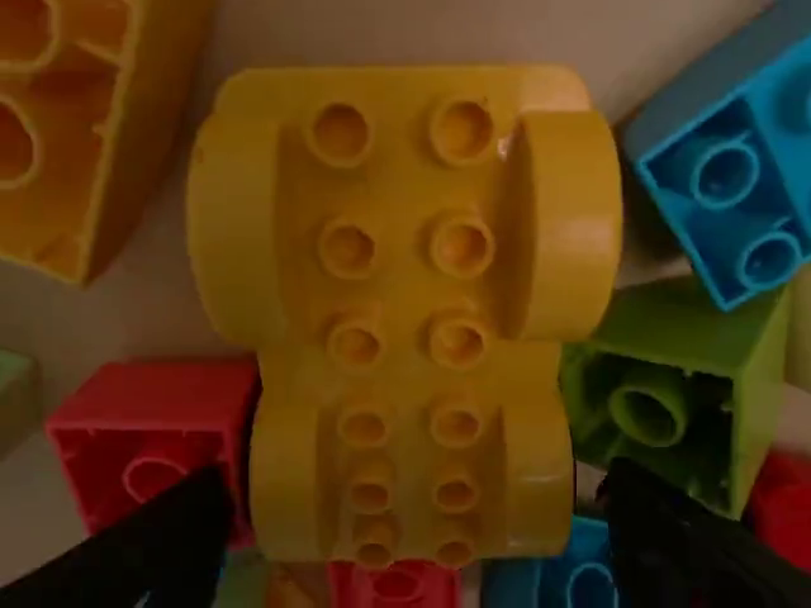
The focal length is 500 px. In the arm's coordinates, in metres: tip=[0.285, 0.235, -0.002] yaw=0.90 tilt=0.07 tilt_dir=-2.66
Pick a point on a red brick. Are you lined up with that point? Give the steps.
Red brick: pixel (166, 399)
Spot straight below the gripper: (418, 488)
Offset right in the image ≈ -0.045 m
Offset up in the image ≈ 0.020 m
Image right, in the arm's axes = (cos(yaw), sin(yaw)) = (cos(0.90), sin(0.90)) = (0.622, 0.783)
Image up, in the arm's axes = (-sin(yaw), cos(yaw)) = (-0.783, 0.622)
Move = offset right × image right + offset up × image up = -0.045 × (0.622, 0.783) + 0.020 × (-0.783, 0.622) = (-0.044, -0.023) m
Target = tip + move = (0.285, 0.235) + (-0.044, -0.023) = (0.241, 0.212) m
Length of the move = √((-0.044)² + (-0.023)²) = 0.050 m
Lined up (within 0.02 m)? 0.050 ≥ 0.02, so no
